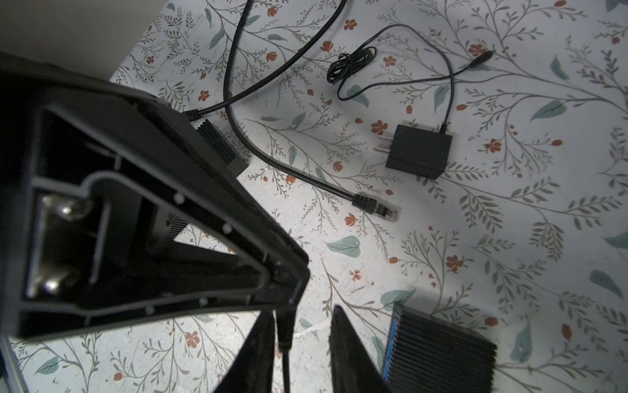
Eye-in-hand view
- Suppose a robot must pull the black wall adapter, not push it, so it lines up with the image centre. Which side of the black wall adapter should the gripper hold, right or left?
= left
- If the black wall adapter were shoved to the left across the picture, would it head toward the edge or the middle?
= the middle
- Should the gripper head left in the camera's view if it wants to get sideways closer to the loose Ethernet connector?
= no
